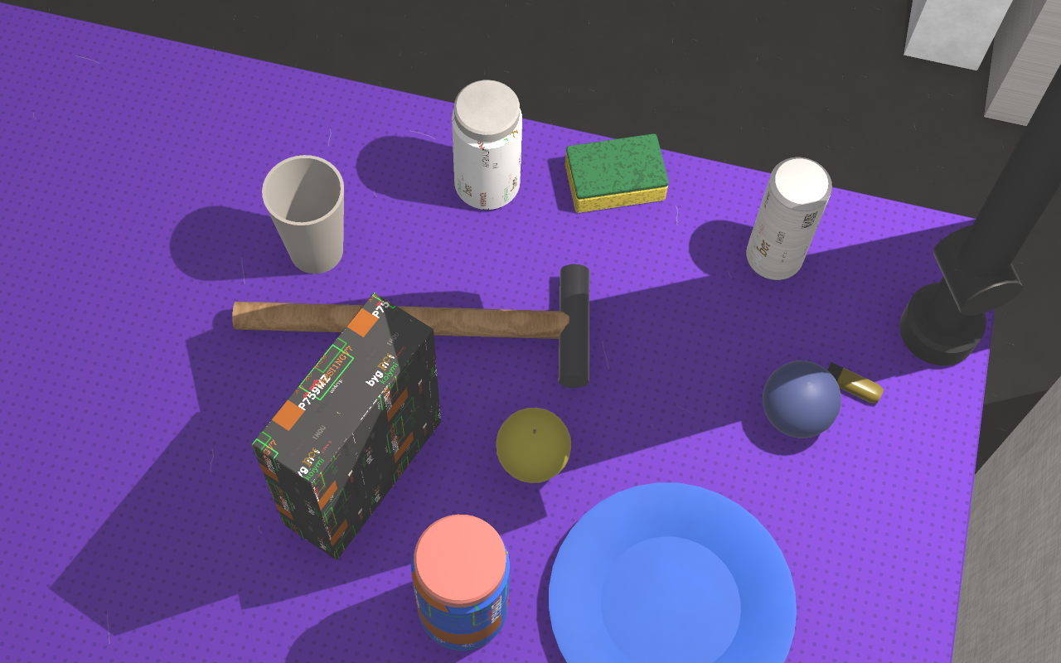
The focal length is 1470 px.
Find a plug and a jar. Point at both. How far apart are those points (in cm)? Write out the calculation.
Plug: at (856, 384), depth ≈ 129.0 cm
Jar: at (486, 144), depth ≈ 127.2 cm
Gap across the image ≈ 38.6 cm
Depth gap = 129.0 - 127.2 = 1.8 cm
Distance = sqrt(gap across the image^2 + depth gap^2) = sqrt(38.6^2 + 1.8^2) = 38.6 cm
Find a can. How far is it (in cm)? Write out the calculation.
Location: (788, 217)
Opposite edges: (759, 209), (816, 228)
Span in the image = sqrt((816 - 759)^2 + (228 - 209)^2) = 60 px
Actual span ≈ 5.2 cm
Depth = focal length * actual span / span in the image = 1470 * 5.2 / 60 = 127.4 cm
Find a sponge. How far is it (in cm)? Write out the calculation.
Location: (616, 172)
Opposite edges: (569, 179), (664, 166)
Span in the image = sqrt((664 - 569)^2 + (179 - 166)^2) = 96 px
Actual span ≈ 9.0 cm
Depth = focal length * actual span / span in the image = 1470 * 9.0 / 96 = 137.8 cm
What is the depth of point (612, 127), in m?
2.49
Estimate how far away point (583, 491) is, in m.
1.26
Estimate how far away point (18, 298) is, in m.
1.32
